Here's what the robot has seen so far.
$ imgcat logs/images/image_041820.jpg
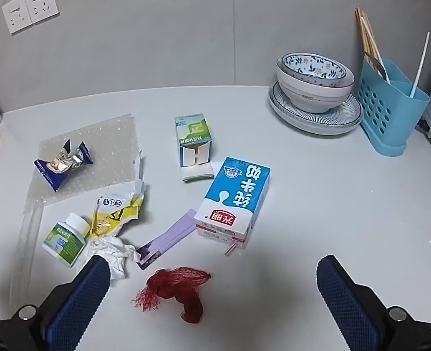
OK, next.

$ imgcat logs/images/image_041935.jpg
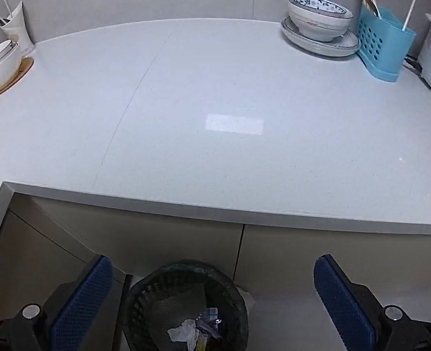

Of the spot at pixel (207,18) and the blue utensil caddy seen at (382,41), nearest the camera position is the blue utensil caddy seen at (382,41).
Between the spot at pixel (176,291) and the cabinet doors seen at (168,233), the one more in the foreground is the cabinet doors seen at (168,233).
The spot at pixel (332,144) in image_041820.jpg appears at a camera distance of 43.0 cm.
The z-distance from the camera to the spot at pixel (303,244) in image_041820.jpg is 31.0 cm.
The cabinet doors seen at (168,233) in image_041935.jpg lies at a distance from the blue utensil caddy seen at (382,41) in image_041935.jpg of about 57.4 cm.
